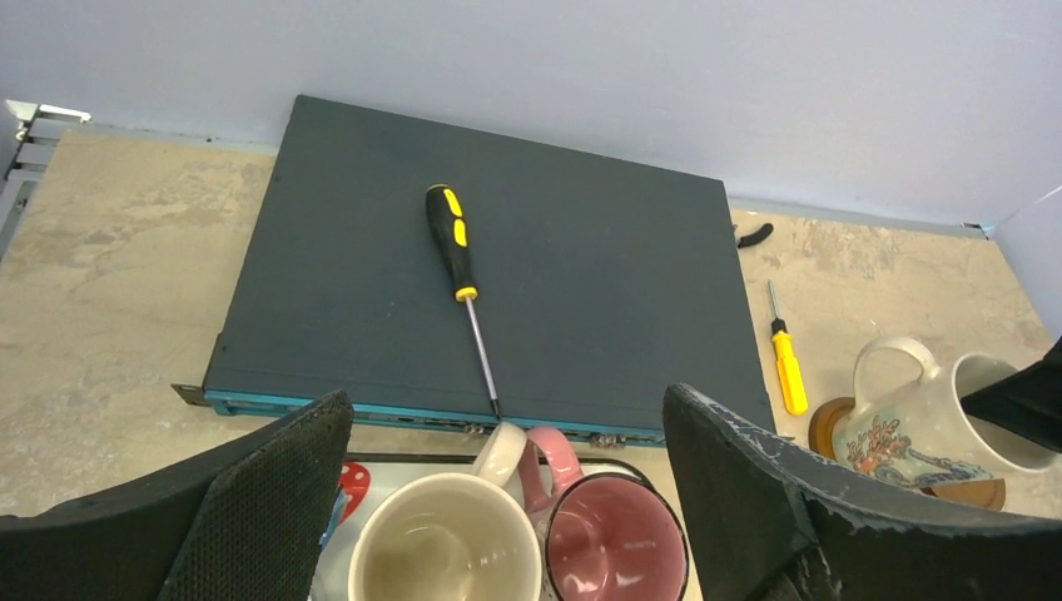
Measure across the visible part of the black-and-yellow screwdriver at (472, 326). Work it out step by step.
Actual span ≈ 19.5 cm
Edge pixels: (437, 184), (495, 415)
Span in the image = √((495 − 437)² + (415 − 184)²) = 238 px
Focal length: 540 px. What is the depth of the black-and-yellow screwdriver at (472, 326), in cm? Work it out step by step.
Distance = focal length × actual span / span in the image = 540 × 19.5 / 238 = 44.2 cm
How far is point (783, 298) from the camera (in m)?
0.59
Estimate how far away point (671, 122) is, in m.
0.56
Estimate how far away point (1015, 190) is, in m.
0.72
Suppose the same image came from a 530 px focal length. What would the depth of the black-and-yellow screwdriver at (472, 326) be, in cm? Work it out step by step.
Distance = focal length × actual span / span in the image = 530 × 19.5 / 238 = 43.4 cm
